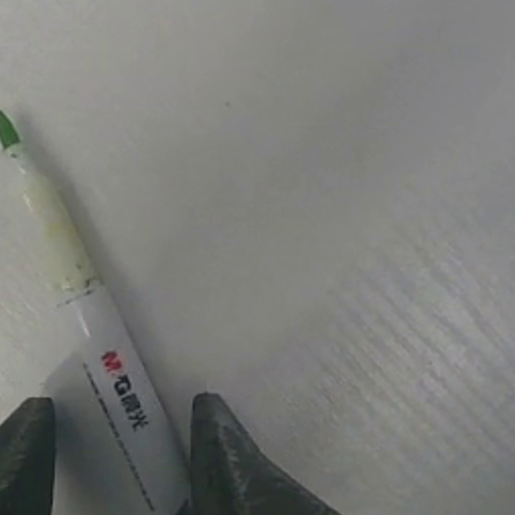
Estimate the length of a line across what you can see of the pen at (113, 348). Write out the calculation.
Real size: about 1.0 cm
Edges: (82, 362), (132, 341)
Apparent size = sqrt((132 - 82)^2 + (362 - 341)^2) = 54 px
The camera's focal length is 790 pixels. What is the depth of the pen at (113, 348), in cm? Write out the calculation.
Depth = focal length * real size / apparent size = 790 * 1.0 / 54 = 14.6 cm
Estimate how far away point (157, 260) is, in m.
0.144
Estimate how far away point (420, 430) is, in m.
0.148
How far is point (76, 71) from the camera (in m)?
0.141
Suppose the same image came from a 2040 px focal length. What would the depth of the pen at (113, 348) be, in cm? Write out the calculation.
Depth = focal length * real size / apparent size = 2040 * 1.0 / 54 = 37.8 cm
